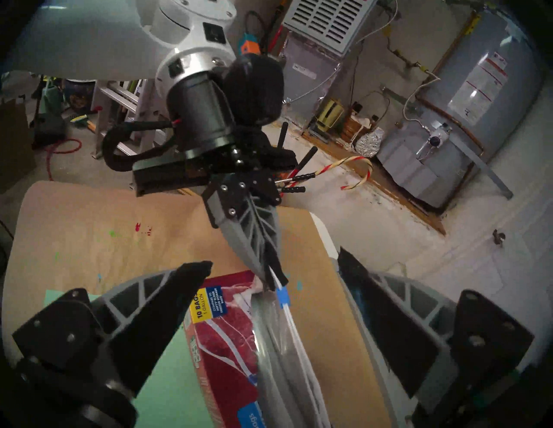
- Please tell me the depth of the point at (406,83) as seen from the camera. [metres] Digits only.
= 1.424
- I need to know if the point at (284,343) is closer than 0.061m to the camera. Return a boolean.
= False
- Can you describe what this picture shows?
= A robot arm reaches down to a red box and some clear plastic on a brown-covered table, with a water heater in the background and the camera's own gripper fingers at the lower edges.
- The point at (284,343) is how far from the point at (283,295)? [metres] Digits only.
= 0.035
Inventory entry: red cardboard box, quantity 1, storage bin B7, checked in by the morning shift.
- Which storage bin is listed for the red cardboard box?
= The red cardboard box is listed in storage bin B7.
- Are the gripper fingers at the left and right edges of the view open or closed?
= Open, spread wide apart
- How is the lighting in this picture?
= Rather dim, with dark corners
